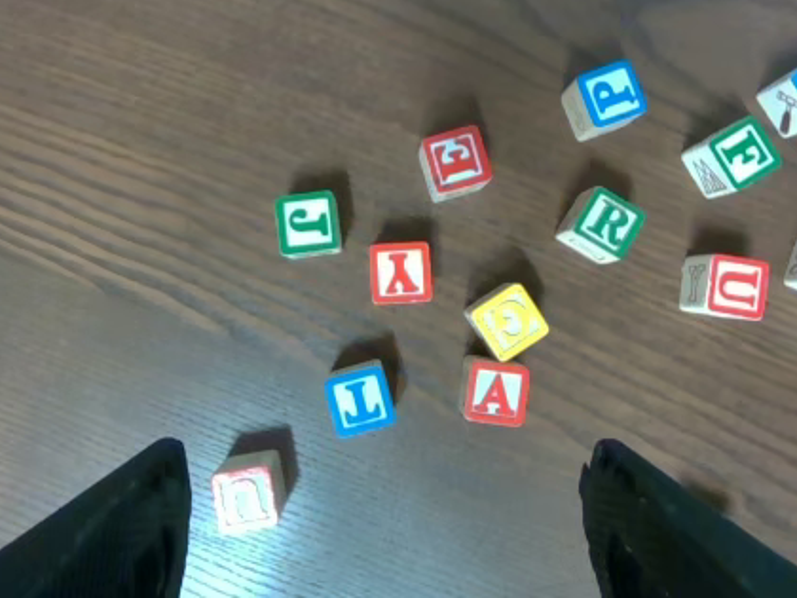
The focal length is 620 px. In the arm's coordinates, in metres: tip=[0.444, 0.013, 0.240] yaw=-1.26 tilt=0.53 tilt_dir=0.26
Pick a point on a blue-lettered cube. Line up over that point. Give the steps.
Blue-lettered cube: pixel (359, 388)
Where the gripper would land: (366, 353)
Gap right in the picture: about -0.003 m
Gap up in the picture: about -0.015 m
Picture right, in the arm's axes = (cos(yaw), sin(yaw)) = (cos(-1.26), sin(-1.26)) = (0.306, -0.952)
Picture up, in the arm's axes = (-sin(yaw), cos(yaw)) = (0.952, 0.306)
Move = gap right * picture right + gap up * picture up = -0.003 * (0.306, -0.952) + (-0.015) * (0.952, 0.306) = (-0.015, -0.002) m
New position = tip + move = (0.444, 0.013) + (-0.015, -0.002) = (0.429, 0.011) m
Length of the move = sqrt((-0.015)^2 + (-0.002)^2) = 0.015 m
Lined up already (within 0.02 m)? 0.015 < 0.02, so yes
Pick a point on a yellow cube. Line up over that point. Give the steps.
Yellow cube: pixel (505, 319)
Where the gripper would land: (366, 353)
Gap right in the picture: about 0.070 m
Gap up in the picture: about 0.019 m
Picture right, in the arm's axes = (cos(yaw), sin(yaw)) = (cos(-1.26), sin(-1.26)) = (0.306, -0.952)
Picture up, in the arm's axes = (-sin(yaw), cos(yaw)) = (0.952, 0.306)
Move = gap right * picture right + gap up * picture up = 0.070 * (0.306, -0.952) + 0.019 * (0.952, 0.306) = (0.040, -0.061) m
New position = tip + move = (0.444, 0.013) + (0.040, -0.061) = (0.484, -0.048) m
Length of the move = sqrt(0.040^2 + (-0.061)^2) = 0.073 m
Lined up already (within 0.02 m)? 0.073 >= 0.02, so no
